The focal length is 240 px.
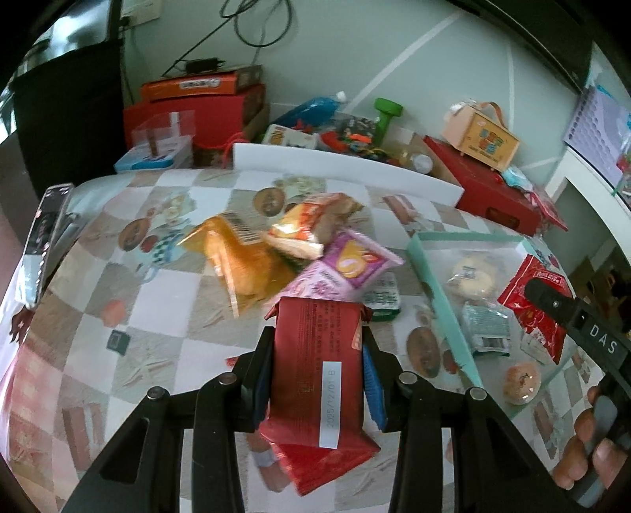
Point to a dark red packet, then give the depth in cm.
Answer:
[316, 367], 9.7 cm

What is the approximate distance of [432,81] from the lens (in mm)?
437

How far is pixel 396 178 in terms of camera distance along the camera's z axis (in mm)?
364

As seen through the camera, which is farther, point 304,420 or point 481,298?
point 481,298

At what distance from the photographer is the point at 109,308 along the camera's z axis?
170 millimetres

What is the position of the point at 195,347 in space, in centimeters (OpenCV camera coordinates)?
(-9.6, 6.1, 17.3)

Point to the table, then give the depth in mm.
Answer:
(166,300), 191 mm

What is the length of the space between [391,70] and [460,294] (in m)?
0.576

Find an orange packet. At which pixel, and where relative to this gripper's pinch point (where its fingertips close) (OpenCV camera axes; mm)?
(237,257), offset (-61, -46, 56)

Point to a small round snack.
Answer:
(523, 382)

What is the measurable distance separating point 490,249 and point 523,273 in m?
0.209

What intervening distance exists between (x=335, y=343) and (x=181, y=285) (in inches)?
6.64

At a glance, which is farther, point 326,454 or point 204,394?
point 326,454

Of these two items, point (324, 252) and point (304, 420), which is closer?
point (304, 420)

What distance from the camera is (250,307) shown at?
0.205 metres

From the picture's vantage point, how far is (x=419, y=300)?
0.796 ft

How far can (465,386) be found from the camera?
184mm

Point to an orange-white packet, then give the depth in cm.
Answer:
[312,225], 18.6 cm

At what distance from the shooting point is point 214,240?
0.189 m

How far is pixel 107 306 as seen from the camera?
171 mm

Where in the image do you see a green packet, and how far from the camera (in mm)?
(385,298), 209 mm

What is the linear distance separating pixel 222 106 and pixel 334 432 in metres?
0.508

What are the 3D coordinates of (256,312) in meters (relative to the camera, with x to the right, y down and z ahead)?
(-0.050, 0.035, 0.203)
